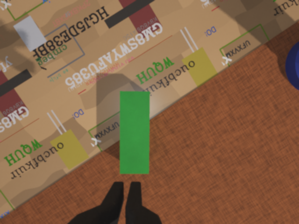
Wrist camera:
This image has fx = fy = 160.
* **d(the block located at (134, 132), pixel (203, 102)):** 121 millimetres
* **pixel (203, 102) camera distance:** 256 millimetres
* **the block located at (134, 132) observed depth:** 215 millimetres
* **distance from camera to pixel (93, 46):** 247 millimetres
* **pixel (166, 130)–pixel (21, 174) distance:** 239 millimetres
* **pixel (21, 174) camera depth:** 256 millimetres
* **pixel (11, 159) distance from lens:** 254 millimetres
* **pixel (166, 130) z distance from camera:** 257 millimetres
